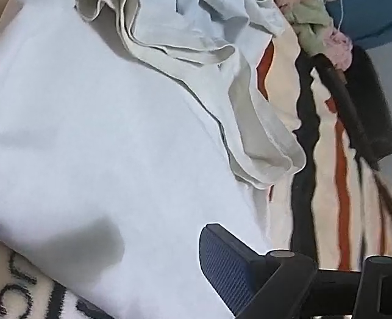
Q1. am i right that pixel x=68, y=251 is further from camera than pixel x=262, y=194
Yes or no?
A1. no

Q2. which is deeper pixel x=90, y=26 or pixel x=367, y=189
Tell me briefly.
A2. Pixel x=367, y=189 is more distant.

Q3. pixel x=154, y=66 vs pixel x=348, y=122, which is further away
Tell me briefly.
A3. Pixel x=348, y=122 is the farther one.

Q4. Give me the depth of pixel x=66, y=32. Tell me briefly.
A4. It's 8.7 inches away.

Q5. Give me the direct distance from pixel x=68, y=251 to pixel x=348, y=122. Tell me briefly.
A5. Just about 55.0 inches.

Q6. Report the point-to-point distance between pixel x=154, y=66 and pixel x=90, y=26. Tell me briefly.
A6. Looks like 2.1 inches.

